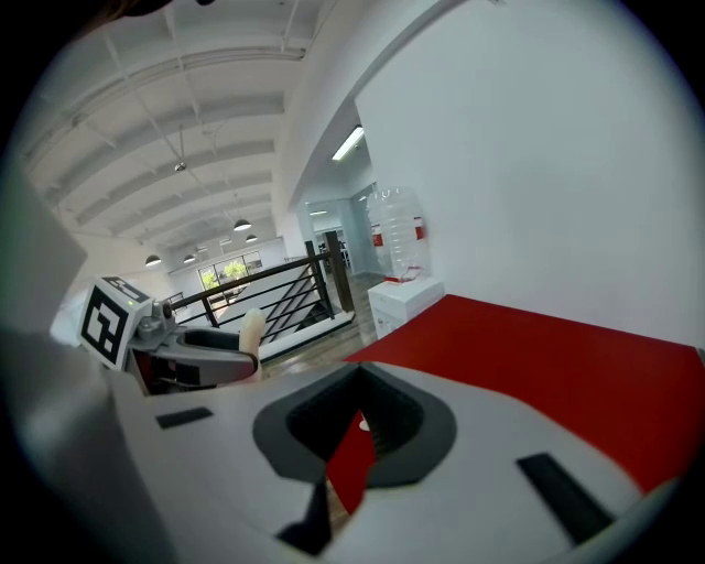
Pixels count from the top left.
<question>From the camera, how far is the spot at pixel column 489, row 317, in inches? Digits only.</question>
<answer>20.8</answer>
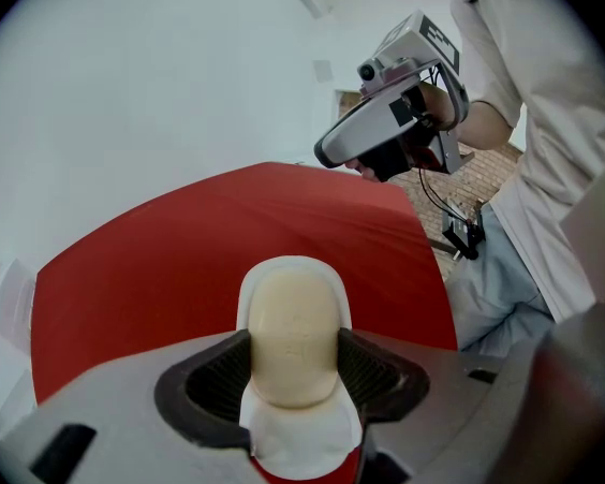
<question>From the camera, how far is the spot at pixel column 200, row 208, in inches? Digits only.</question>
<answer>14.4</answer>
